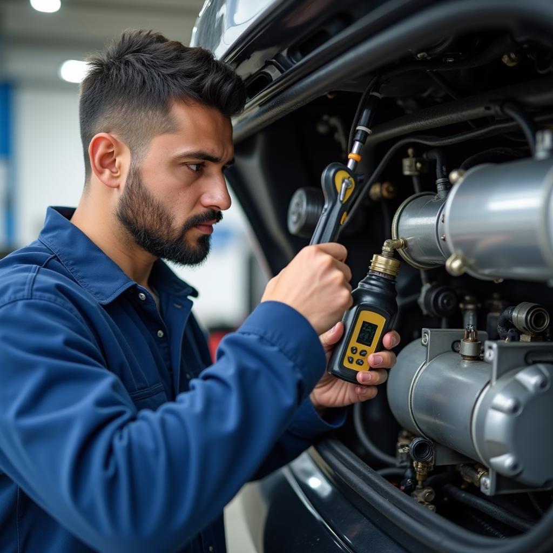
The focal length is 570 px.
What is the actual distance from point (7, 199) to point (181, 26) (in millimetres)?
2627

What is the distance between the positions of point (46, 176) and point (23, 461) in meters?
5.72

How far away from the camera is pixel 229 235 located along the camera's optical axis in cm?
598

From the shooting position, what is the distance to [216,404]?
1.86ft

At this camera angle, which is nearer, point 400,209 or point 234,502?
point 400,209

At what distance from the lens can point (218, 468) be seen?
546 millimetres

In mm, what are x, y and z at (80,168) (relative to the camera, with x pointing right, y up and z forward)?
(-2031, 1118, 5879)

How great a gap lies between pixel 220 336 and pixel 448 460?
3.57 meters

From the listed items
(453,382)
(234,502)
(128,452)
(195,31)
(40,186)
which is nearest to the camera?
(128,452)

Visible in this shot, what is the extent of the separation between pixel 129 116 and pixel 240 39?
0.83 feet

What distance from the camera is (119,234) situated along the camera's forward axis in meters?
0.92

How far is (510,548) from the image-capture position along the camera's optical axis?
461mm

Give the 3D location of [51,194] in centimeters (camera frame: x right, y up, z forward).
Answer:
(-229, 83, 576)

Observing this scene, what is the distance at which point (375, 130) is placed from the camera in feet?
2.79

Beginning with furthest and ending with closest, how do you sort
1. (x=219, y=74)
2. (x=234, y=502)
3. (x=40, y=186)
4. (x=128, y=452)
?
(x=40, y=186), (x=234, y=502), (x=219, y=74), (x=128, y=452)

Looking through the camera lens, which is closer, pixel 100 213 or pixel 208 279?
pixel 100 213

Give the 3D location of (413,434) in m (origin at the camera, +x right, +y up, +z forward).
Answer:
(0.22, -0.25, 0.90)

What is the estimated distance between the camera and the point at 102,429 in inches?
22.1

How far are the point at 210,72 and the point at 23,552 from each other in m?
0.69

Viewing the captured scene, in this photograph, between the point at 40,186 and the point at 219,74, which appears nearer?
the point at 219,74

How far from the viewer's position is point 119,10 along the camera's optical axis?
4.05 m

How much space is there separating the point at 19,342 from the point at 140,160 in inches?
14.9

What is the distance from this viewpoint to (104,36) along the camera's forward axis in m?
4.51
